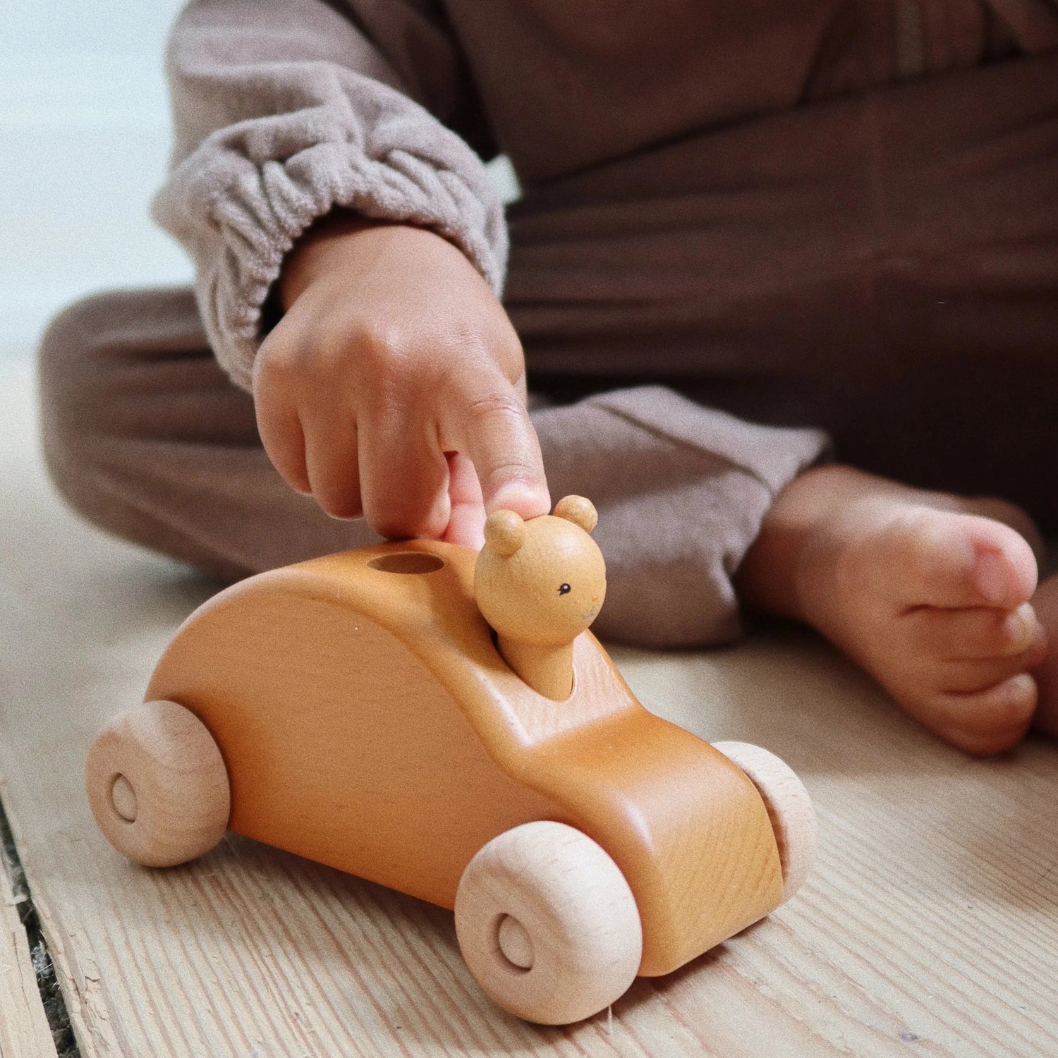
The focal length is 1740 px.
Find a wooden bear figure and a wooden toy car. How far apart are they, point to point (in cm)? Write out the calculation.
Wooden bear figure: at (542, 590), depth ≈ 36.6 cm
Wooden toy car: at (457, 762), depth ≈ 37.3 cm
Difference across the image ≈ 4.1 cm
Depth difference = 37.3 − 36.6 = 0.7 cm
Distance = √(difference across the image² + depth difference²) = √(4.1² + 0.7²) = 4.2 cm
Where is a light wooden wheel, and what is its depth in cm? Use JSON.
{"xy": [547, 924], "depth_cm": 33.9}
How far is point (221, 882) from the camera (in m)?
0.407
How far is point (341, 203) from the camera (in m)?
0.501
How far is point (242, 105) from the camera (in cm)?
55.8
